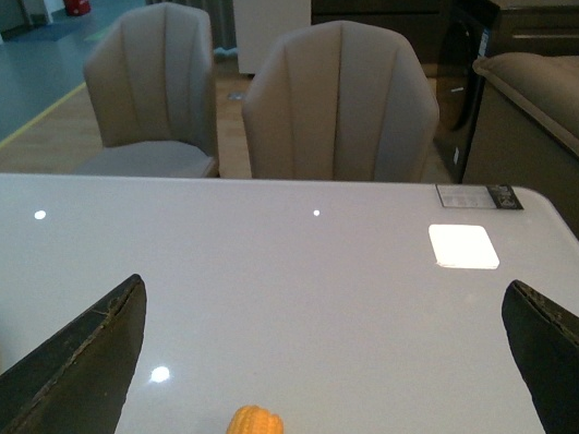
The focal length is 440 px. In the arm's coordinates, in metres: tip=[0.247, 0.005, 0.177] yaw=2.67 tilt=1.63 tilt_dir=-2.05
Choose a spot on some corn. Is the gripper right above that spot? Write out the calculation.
Corn: at (255, 431)
Where the gripper would land: below the image
Error right in the image ≈ -0.044 m
Error up in the image ≈ 0.156 m
Image right, in the arm's axes = (cos(yaw), sin(yaw)) = (cos(2.67), sin(2.67)) = (-0.891, 0.454)
Image up, in the arm's axes = (-sin(yaw), cos(yaw)) = (-0.454, -0.891)
Move = error right × image right + error up × image up = -0.044 × (-0.891, 0.454) + 0.156 × (-0.454, -0.891) = (-0.032, -0.159) m
New position = tip + move = (0.247, 0.005) + (-0.032, -0.159) = (0.215, -0.154) m
Distance to move = √((-0.032)² + (-0.159)²) = 0.162 m
Lined up (within 0.02 m)? 0.162 ≥ 0.02, so no
